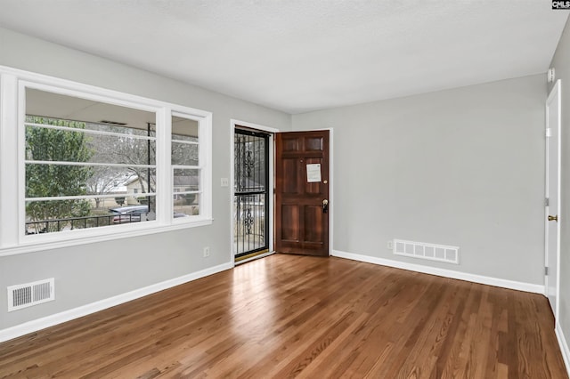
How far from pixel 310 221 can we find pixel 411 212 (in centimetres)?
164

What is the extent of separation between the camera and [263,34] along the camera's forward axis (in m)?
2.48

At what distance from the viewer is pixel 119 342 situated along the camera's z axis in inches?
94.6

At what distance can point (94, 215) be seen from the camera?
3.08 m

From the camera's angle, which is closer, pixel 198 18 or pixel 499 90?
pixel 198 18

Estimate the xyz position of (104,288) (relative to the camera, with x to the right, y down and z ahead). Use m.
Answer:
(-1.83, 1.01, 3.00)

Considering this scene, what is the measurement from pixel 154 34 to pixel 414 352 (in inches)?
131

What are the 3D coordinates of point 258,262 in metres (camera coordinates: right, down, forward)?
(-0.41, 1.16, 4.65)

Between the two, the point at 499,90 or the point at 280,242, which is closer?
the point at 499,90

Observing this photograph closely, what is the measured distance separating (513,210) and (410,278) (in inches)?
57.9

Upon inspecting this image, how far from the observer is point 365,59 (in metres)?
3.00

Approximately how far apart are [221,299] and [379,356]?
174 centimetres

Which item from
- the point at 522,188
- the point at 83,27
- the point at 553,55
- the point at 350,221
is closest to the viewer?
the point at 83,27

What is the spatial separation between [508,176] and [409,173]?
1.16 m

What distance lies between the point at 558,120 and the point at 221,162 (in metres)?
3.69

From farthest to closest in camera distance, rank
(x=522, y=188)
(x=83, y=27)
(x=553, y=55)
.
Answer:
1. (x=522, y=188)
2. (x=553, y=55)
3. (x=83, y=27)

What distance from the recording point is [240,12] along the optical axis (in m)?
2.16

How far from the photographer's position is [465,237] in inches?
152

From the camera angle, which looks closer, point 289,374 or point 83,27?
point 289,374

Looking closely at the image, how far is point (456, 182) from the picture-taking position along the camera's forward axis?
391 cm

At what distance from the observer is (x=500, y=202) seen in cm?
361

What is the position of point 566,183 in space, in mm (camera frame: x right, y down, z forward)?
(2160, -44, 2266)

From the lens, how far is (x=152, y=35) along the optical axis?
8.33 ft
